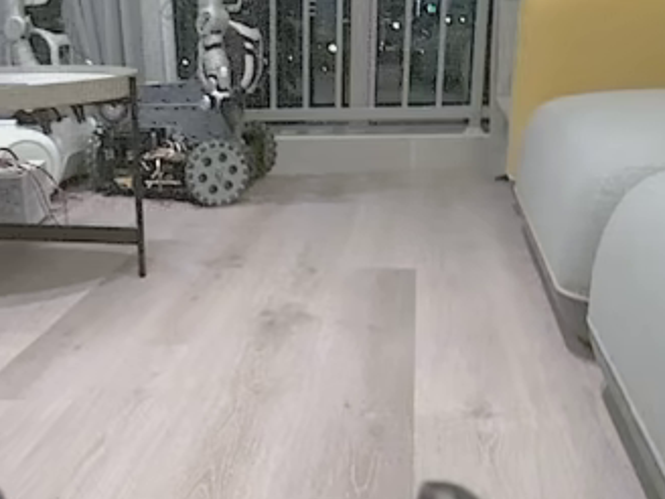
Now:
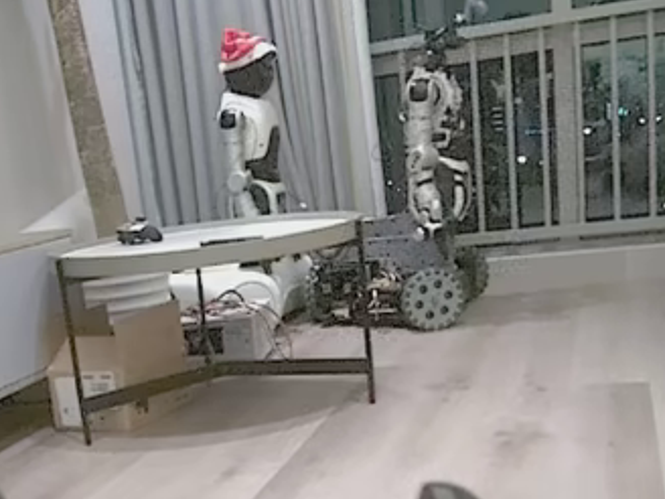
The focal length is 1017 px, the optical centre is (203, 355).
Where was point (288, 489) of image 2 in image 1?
[39, 362]
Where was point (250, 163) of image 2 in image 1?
[30, 8]
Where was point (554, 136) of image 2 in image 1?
[348, 13]
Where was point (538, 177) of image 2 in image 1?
[331, 55]
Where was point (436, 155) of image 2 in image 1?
[227, 18]
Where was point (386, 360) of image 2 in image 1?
[161, 232]
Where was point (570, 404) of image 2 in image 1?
[338, 287]
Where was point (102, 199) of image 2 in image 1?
out of view
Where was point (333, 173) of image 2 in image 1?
[121, 29]
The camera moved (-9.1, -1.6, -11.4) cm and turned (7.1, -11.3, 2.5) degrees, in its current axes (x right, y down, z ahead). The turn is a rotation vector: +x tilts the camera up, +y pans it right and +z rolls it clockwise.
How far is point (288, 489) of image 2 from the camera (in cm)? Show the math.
Same point in image 1: (39, 362)
Lens distortion: small
Corrected for the turn = (39, 362) rotated by (-7.1, 11.3, -2.5) degrees = (244, 491)
Disparity in x = 244 − 288 = -44 px
Pixels from centre = 244 − 203 = 41 px
Depth = (focal length × move right − pixels from centre × move ahead) / disparity = (1017 × (-9.1) − 41 × (-11.4)) / (-44) = (-9254.7 − (-467.4)) / (-44) = -8787.3 / (-44) = 199.7 cm
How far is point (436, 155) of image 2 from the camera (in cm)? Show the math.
Same point in image 1: (227, 18)
Lens distortion: small
Corrected for the turn = (227, 18) rotated by (-7.1, 11.3, -2.5) degrees = (415, 142)
Disparity in x = 415 − 436 = -21 px
Pixels from centre = 415 − 203 = 212 px
Depth = (focal length × move right − pixels from centre × move ahead) / disparity = (1017 × (-9.1) − 212 × (-11.4)) / (-21) = (-9254.7 − (-2416.8)) / (-21) = -6837.9 / (-21) = 325.6 cm
